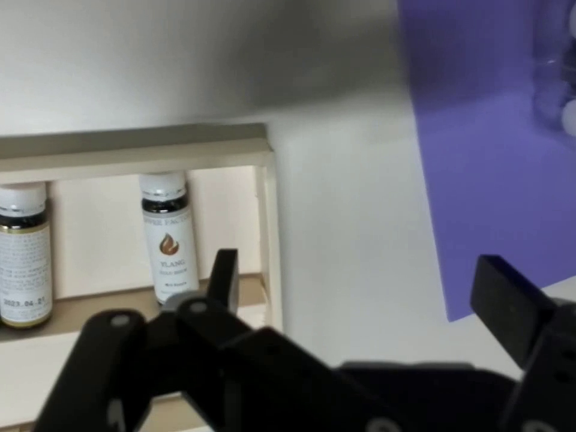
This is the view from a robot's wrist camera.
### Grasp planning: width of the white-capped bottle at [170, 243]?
About 2.5 cm

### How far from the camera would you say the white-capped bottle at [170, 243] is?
About 23.0 cm

